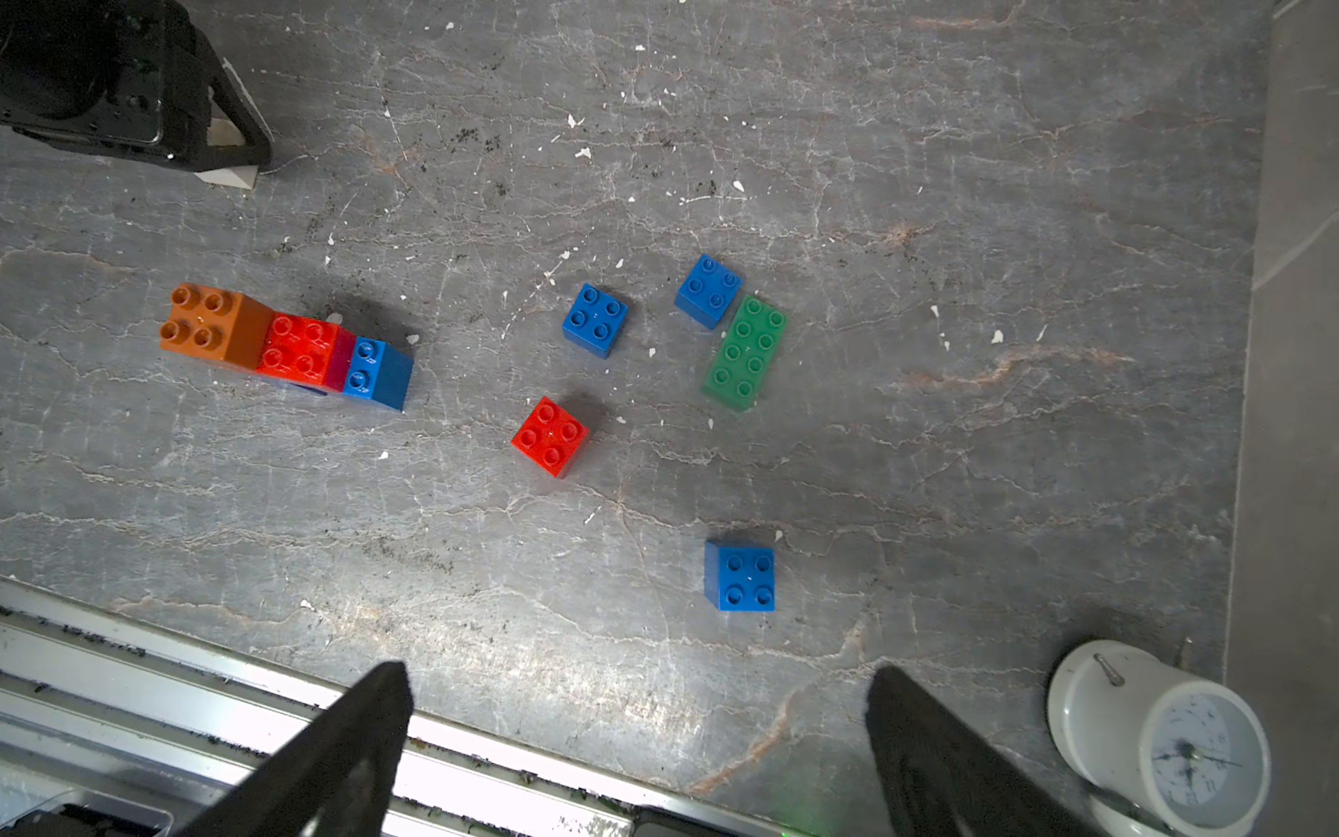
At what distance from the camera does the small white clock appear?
25.1 cm.

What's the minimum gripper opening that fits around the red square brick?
3.2 cm.

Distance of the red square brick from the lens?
26.4 cm.

